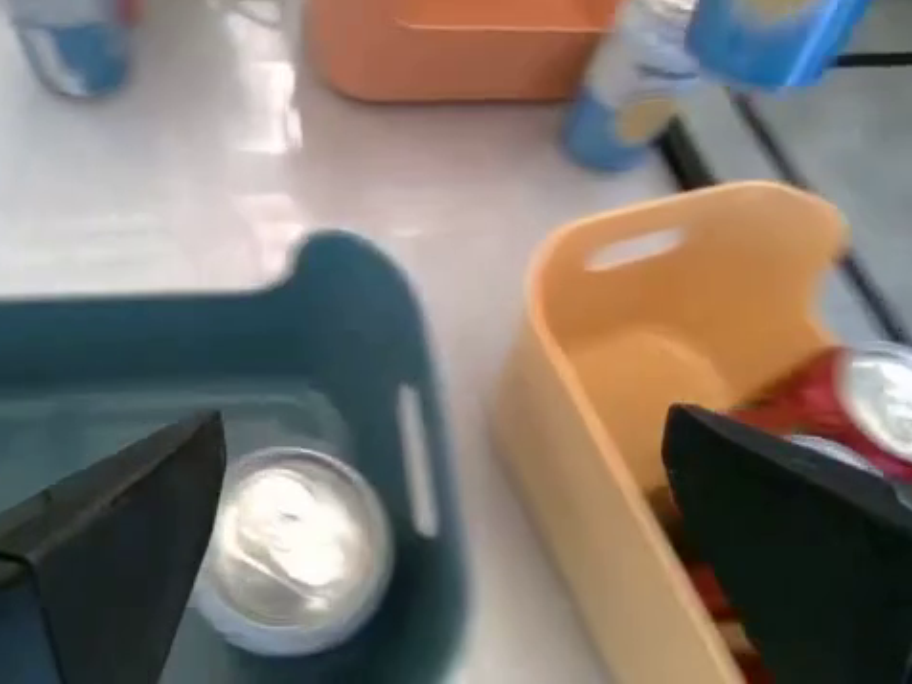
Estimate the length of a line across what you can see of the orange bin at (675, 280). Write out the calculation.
Physical size ≈ 22.6 cm
Opposite edges: (594, 640), (711, 188)
Apparent size = √((711 - 594)² + (640 - 188)²) = 467 px
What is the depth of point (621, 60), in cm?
40.3
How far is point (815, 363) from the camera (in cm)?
26.9
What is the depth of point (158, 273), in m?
0.371
